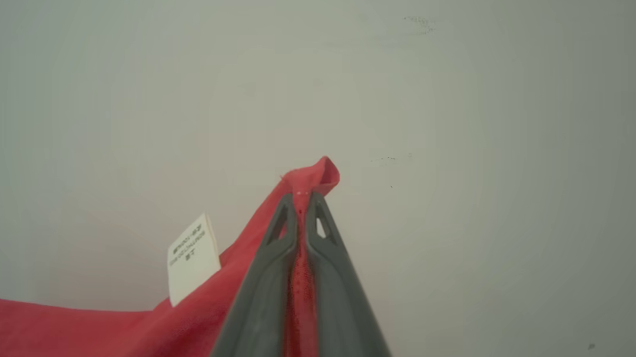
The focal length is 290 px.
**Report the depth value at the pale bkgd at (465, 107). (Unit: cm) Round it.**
31

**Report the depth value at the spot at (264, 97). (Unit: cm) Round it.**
35

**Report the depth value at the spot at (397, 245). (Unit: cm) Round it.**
30

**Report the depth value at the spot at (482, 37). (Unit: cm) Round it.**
30

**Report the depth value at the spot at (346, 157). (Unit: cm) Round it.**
33

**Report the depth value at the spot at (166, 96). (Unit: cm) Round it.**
36

